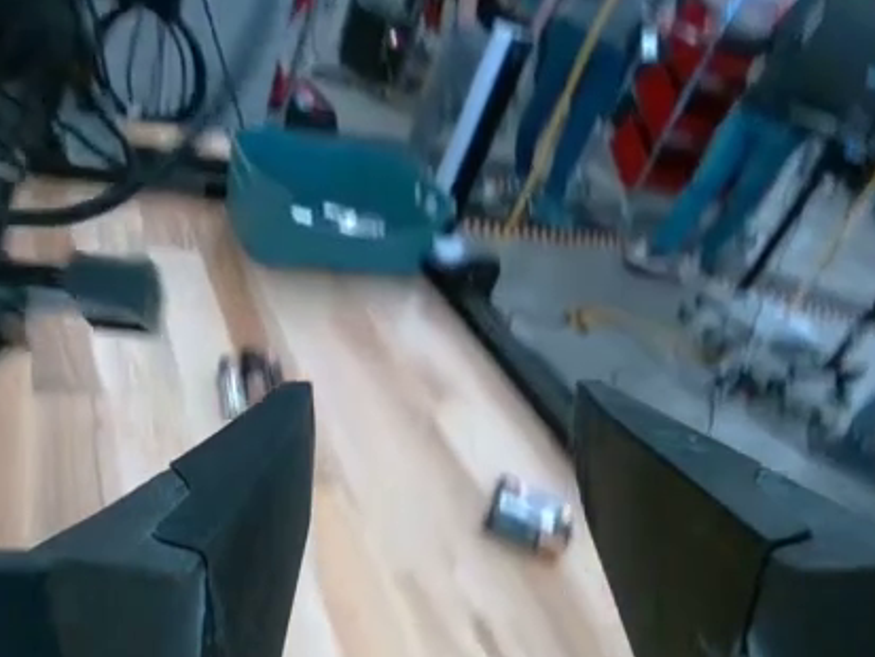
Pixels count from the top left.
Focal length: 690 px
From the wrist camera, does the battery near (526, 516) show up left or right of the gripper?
Right
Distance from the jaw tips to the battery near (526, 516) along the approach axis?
Around 251 mm
